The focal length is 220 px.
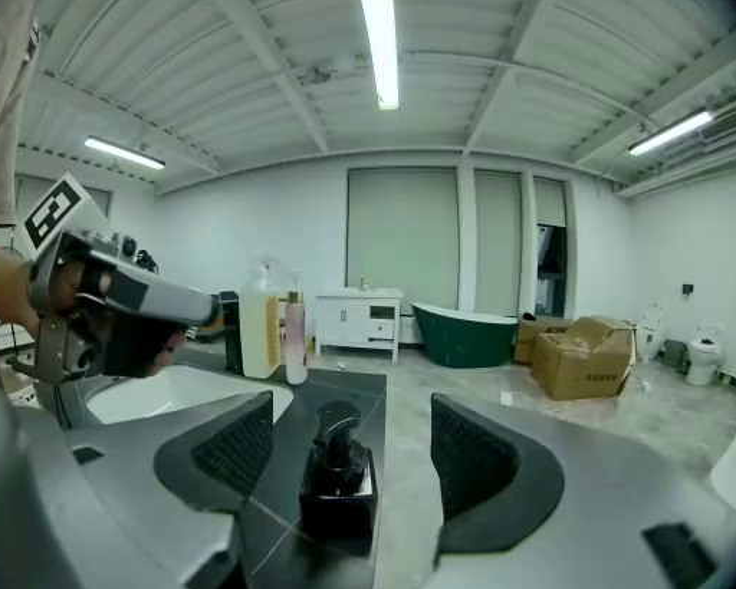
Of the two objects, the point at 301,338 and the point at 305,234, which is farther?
the point at 305,234

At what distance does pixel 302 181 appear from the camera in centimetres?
289.7

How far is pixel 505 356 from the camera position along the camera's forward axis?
7.172 feet

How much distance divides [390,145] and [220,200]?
285.2 centimetres

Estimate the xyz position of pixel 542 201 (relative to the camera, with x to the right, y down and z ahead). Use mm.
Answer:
(2635, -1363, 2647)

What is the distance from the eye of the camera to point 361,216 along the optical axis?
294.9cm

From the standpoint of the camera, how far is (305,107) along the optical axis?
5.733 feet

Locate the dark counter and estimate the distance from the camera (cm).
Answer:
(364,395), 42.7 cm

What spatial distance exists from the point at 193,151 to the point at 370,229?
2.879 metres

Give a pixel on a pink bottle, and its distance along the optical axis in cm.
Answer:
(298, 336), 45.7 cm

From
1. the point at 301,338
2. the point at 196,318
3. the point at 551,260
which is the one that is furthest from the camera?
the point at 551,260

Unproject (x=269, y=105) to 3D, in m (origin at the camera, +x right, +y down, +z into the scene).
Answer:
(-1.049, -2.099, 1.784)

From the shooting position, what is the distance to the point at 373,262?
2.976 metres

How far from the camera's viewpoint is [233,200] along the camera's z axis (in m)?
2.993

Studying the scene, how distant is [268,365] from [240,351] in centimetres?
10.5

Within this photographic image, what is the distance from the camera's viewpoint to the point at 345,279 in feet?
9.816

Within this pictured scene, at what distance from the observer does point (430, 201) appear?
2.854 metres

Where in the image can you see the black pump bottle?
(337, 493)

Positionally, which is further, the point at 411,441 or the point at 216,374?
the point at 411,441

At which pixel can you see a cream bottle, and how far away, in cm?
(260,335), 45.1 cm

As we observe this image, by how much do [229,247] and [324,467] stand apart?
3.731 metres
